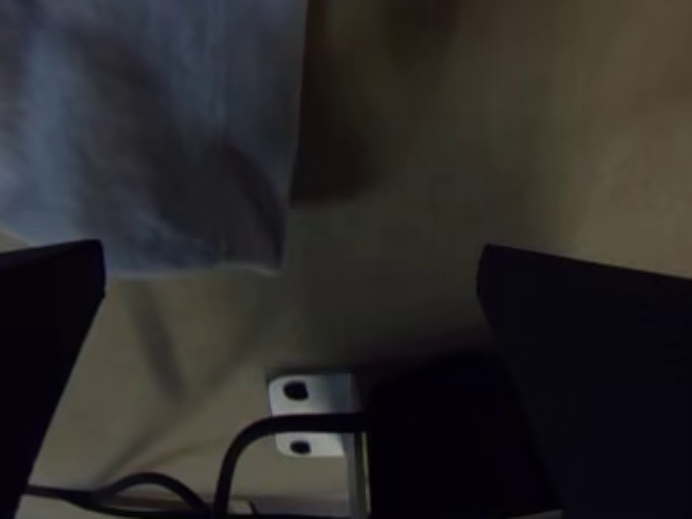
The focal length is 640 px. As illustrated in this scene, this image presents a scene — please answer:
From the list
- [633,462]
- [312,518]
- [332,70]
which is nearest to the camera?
[633,462]

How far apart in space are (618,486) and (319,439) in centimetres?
15.7

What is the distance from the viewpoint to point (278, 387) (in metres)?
0.20

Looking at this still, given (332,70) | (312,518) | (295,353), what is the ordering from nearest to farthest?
(332,70)
(295,353)
(312,518)

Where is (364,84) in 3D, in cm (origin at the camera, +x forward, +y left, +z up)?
(12.4, -0.4, 3.4)

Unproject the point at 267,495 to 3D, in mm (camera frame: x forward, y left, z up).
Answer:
(265, 31, -104)

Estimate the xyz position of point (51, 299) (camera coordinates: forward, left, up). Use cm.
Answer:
(8.9, 4.3, -0.8)

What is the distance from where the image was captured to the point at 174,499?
0.27 metres

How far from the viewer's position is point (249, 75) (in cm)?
11.8

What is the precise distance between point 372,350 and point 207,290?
0.05 meters

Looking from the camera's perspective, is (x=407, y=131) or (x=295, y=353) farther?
(x=295, y=353)

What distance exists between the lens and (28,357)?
83 mm

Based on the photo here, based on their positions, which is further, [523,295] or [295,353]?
[295,353]

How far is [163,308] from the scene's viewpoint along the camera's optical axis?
170 mm

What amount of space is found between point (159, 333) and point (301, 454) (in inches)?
3.28

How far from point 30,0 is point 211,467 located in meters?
0.19

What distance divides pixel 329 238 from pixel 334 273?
0.042 feet

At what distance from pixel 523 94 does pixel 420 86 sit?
0.074 ft

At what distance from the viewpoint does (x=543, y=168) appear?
0.14 m

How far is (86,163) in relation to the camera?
0.12 metres

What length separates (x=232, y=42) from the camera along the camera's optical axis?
112 mm

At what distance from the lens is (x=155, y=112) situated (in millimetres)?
121

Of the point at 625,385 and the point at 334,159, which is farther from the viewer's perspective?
the point at 334,159
